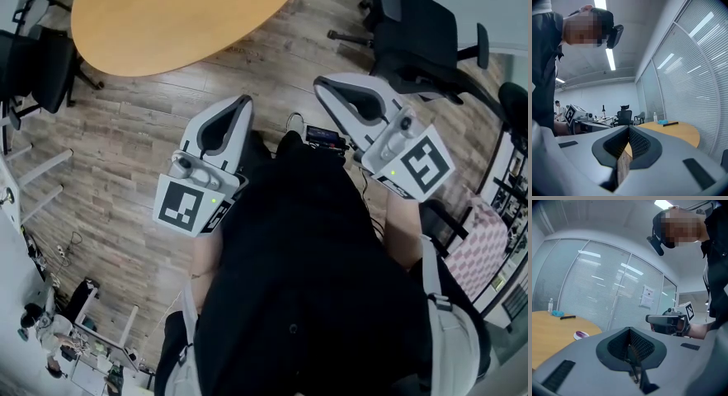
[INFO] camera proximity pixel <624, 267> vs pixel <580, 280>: Pixel <580, 280>
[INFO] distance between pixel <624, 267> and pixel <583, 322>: 125.6 centimeters
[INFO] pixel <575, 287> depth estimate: 79.6 centimeters
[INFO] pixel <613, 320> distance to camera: 104.3 centimeters
